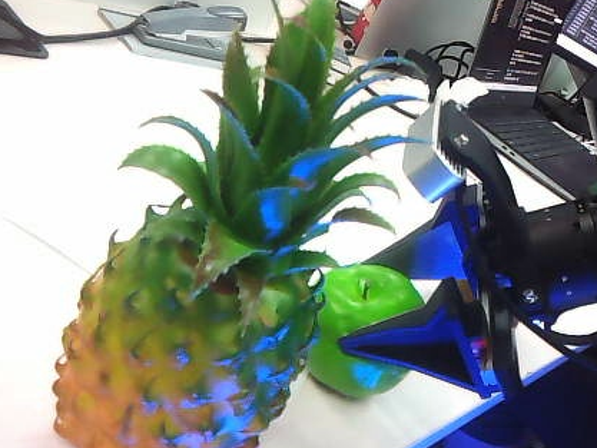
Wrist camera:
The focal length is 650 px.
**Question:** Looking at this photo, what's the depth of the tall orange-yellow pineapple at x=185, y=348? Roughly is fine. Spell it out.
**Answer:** Twenty-five centimetres.

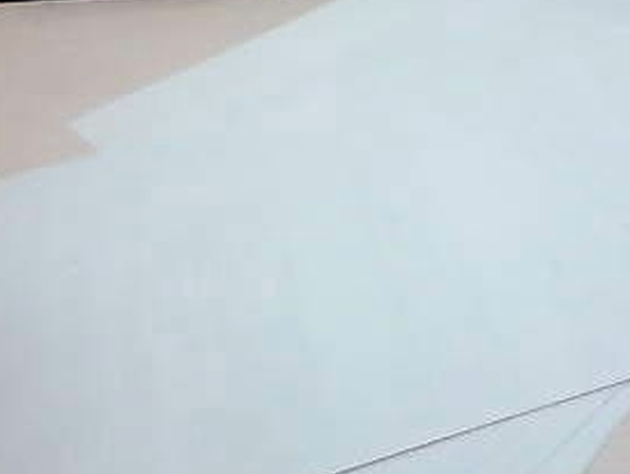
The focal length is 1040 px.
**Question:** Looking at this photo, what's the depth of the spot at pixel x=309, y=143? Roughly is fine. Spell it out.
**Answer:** Forty-two centimetres.

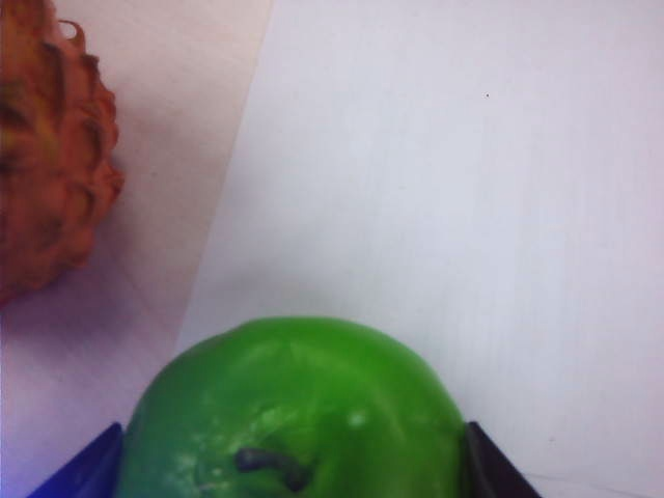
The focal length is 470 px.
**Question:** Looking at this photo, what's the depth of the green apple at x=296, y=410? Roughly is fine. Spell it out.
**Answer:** Eight centimetres.

